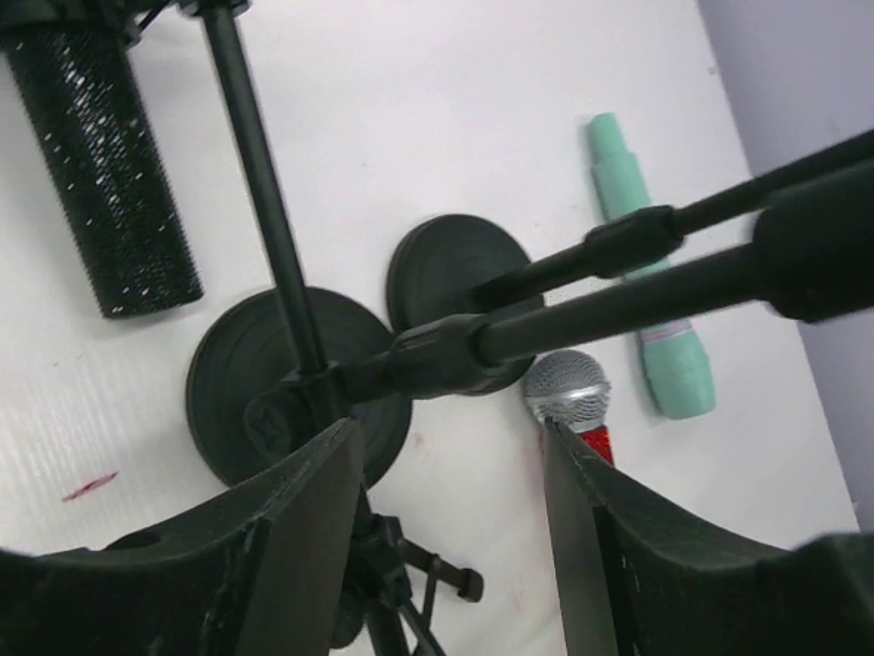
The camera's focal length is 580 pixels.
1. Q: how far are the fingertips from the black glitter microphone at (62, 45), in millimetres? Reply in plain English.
The black glitter microphone at (62, 45) is located 190 mm from the end effector's fingertips.
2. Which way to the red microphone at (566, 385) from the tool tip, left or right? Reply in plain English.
Relative to the end effector, the red microphone at (566, 385) falls on the right.
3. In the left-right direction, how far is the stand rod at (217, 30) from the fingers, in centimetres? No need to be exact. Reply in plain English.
The sideways correction needed to align the end effector with the stand rod at (217, 30) is 7 cm left.
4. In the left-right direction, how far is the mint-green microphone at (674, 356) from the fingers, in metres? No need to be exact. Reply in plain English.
For the fingers to line up with the mint-green microphone at (674, 356), the hand should shift 0.15 m right.
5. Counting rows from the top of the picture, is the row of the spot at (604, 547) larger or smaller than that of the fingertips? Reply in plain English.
The row number is larger for the spot at (604, 547).
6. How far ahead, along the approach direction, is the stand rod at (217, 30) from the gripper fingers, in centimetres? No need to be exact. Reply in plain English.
In the pointing direction, the distance still to close between the jaws and the stand rod at (217, 30) is 10 cm.
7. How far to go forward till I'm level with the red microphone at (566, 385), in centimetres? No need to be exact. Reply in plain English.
Moving straight along its axis, the tool tip reaches the level of the red microphone at (566, 385) after 12 cm.
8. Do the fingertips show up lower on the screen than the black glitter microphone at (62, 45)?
Yes.
